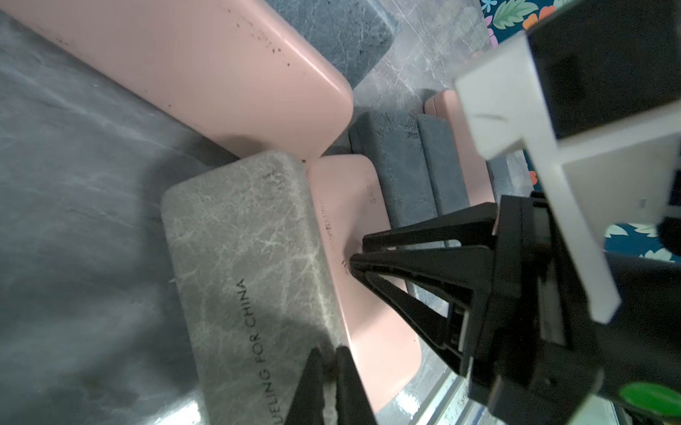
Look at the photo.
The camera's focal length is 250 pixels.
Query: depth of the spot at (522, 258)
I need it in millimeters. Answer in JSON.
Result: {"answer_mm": 102}
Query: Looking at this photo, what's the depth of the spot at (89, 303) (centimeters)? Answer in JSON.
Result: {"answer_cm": 11.0}
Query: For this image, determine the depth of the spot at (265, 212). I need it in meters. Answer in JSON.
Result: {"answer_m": 0.098}
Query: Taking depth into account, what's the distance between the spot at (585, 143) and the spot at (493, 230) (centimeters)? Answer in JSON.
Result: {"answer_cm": 7.3}
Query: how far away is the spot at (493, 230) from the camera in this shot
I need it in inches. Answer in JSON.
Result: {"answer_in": 5.4}
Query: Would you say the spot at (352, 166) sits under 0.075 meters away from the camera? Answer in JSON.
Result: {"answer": false}
